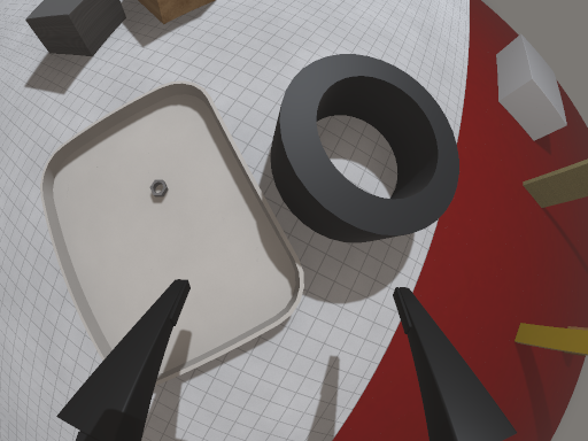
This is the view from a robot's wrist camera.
Prompt: Depth to the tray seen at (170, 232), please. Give it in mm.
Response: 146 millimeters

Prompt: Is the distance from the camera to pixel (368, 97) smaller than the distance from the camera to pixel (539, 122)? Write 1 for yes and 0 for no.
Response: 1

Prompt: The nut seen at (154, 188) vs pixel (495, 97), which is nearer the lens?
Response: the nut seen at (154, 188)

Prompt: If you stretched a string from pixel (495, 97) straight to the block seen at (80, 29), how long would it be (mm)?
Response: 2603 millimeters

